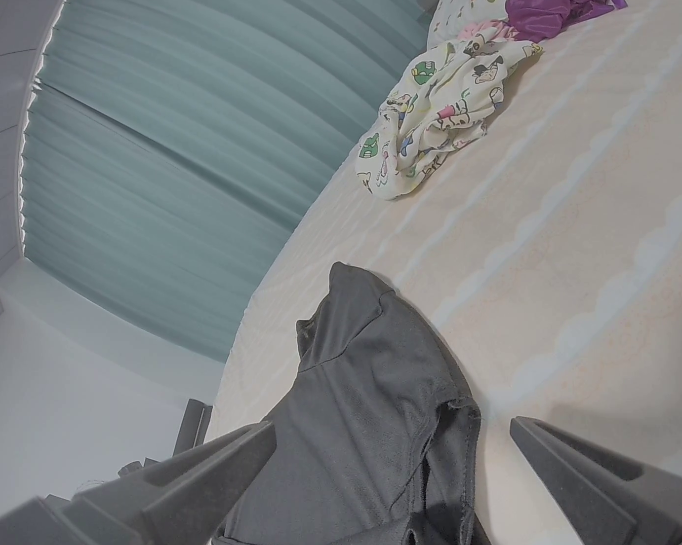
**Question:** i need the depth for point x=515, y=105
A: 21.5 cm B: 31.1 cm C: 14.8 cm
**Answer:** A

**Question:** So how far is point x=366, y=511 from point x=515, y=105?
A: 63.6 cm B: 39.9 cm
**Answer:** B

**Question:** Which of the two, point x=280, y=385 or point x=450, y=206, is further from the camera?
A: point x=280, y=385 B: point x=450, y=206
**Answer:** A

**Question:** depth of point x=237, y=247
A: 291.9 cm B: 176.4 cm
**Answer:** B

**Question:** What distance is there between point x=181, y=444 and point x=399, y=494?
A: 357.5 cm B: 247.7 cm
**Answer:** B

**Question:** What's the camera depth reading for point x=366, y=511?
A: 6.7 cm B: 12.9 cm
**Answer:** B

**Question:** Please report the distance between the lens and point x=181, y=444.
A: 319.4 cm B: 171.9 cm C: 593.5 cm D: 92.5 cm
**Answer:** B

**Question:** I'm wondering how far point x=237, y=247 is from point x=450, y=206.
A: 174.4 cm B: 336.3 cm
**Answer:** A

